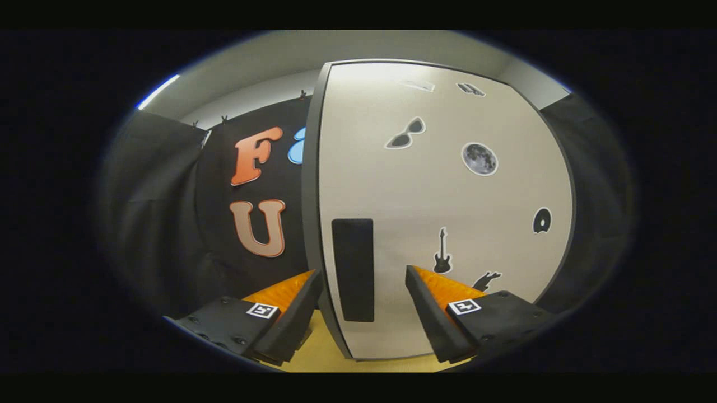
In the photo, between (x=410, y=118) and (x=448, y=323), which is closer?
(x=448, y=323)

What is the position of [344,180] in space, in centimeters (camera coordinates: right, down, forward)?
(-1.7, -2.9, 16.3)

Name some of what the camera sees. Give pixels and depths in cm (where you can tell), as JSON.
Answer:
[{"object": "cabinet door", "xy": [448, 201], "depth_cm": 15.7}, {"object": "desk", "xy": [325, 359]}]

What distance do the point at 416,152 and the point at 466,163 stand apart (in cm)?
5.3

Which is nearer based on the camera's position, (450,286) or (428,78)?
(450,286)

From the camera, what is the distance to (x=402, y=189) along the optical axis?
16.0 centimetres

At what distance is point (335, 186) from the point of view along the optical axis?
0.538 feet

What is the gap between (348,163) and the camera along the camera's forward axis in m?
0.163

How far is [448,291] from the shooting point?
0.310 feet

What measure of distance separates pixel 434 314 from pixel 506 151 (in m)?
0.200

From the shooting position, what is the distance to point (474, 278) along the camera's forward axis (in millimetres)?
158

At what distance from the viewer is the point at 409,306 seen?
0.543 feet

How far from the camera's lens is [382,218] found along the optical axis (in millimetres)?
162

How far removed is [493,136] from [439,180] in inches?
3.86

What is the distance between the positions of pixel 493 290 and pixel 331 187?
0.229m

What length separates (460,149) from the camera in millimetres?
155

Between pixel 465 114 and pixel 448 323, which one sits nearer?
pixel 448 323

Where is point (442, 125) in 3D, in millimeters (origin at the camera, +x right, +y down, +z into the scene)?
(80, -97, 156)
